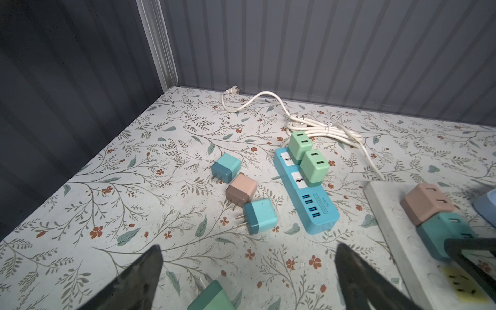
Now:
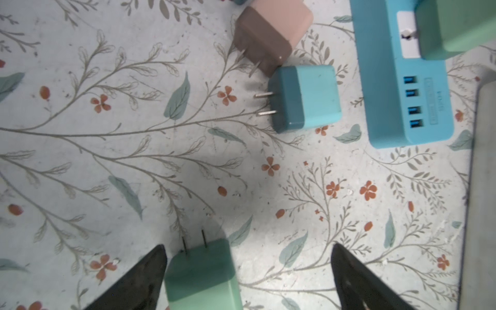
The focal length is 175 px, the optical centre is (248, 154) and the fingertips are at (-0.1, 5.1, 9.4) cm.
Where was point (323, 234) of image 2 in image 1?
[292, 298]
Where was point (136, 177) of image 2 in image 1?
[179, 270]
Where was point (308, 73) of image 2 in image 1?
[256, 203]
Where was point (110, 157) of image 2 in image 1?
[168, 261]
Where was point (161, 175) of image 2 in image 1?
[191, 267]
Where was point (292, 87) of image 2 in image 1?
[250, 210]
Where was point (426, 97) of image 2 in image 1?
[317, 202]
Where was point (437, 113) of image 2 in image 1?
[326, 207]
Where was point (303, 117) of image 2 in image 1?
[257, 222]
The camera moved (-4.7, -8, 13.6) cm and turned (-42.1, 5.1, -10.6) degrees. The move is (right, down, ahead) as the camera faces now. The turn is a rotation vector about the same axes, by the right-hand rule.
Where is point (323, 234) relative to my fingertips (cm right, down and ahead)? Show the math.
Match in image 1: (292, 298)
Lens distortion: small
Corrected for the turn = (292, 298) rotated by (42.1, -5.1, 10.6) degrees = (257, 149)
Shift in y = 149 − 234 = -85 px
Pixels from centre = 149 − 154 = -5 px
Depth = (focal length × move down − pixels from centre × move ahead) / shift = (175 × (-8) − (-5) × 13.6) / (-85) = (-1400 − (-68)) / (-85) = -1332 / (-85) = 15.7 cm
Right of the camera ≈ 6.8 cm
Down from the camera ≈ 6.7 cm
From the fingertips = (right, down, depth) − fingertips = (6.8, 6.7, 15.7) − (-0.1, 5.1, 9.4) = (6.9, 1.6, 6.3) cm
Is that point where the fingertips would close? no
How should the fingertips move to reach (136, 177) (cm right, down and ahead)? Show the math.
Match in image 1: (179, 270)
Lens distortion: small, but non-square pixels can throw off triangulation
Estimated depth ≈ 12.3 cm
Right of the camera = (x − centre x) × depth / focal length = (136 − 248) × 12.3 / 175 = -7.9 cm
Down from the camera = (y − centre y) × depth / focal length = (177 − 154) × 12.3 / 175 = 1.6 cm
From the fingertips = (right, down, depth) − fingertips = (-7.9, 1.6, 12.3) − (-0.1, 5.1, 9.4) = (-7.8, -3.5, 2.9) cm
Is that point where the fingertips would close? no
